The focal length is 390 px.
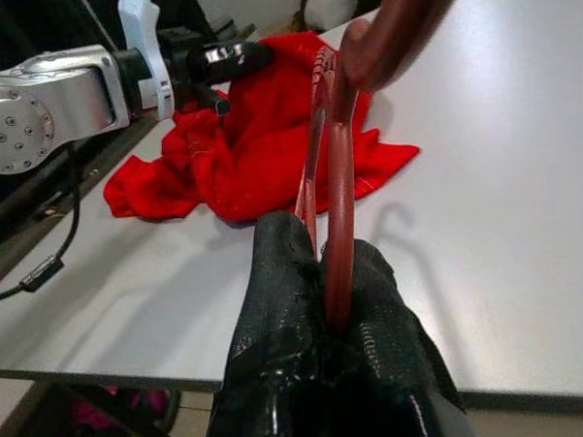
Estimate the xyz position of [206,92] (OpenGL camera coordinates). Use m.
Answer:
(-0.067, 0.099, -0.306)

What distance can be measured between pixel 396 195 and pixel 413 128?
0.252 feet

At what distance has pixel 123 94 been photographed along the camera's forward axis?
0.284m

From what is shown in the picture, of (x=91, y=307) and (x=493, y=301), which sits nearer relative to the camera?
(x=493, y=301)

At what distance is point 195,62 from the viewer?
11.90 inches

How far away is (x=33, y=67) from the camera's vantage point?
10.12 inches

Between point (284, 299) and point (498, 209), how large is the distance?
18.6 cm

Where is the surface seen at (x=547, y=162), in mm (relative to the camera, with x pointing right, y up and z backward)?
(143, 31, -216)

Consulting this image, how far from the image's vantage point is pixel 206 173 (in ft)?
1.146

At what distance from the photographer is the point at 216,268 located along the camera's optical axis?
294 mm

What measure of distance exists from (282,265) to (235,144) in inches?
12.27

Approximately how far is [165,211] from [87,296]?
0.359ft

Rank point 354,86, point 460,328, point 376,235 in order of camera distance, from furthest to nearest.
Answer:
point 376,235
point 460,328
point 354,86

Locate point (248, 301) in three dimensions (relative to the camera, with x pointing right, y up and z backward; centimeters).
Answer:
(-0.7, -1.4, -6.5)

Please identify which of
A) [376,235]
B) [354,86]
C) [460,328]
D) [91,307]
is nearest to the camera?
[354,86]

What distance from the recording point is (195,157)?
14.27 inches

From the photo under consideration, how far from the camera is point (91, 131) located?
0.283 m

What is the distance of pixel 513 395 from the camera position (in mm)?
146

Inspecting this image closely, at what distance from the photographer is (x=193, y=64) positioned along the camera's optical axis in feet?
0.989

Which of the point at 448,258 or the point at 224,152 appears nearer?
the point at 448,258

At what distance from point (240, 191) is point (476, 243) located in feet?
0.623

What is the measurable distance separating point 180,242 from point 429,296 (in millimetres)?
231
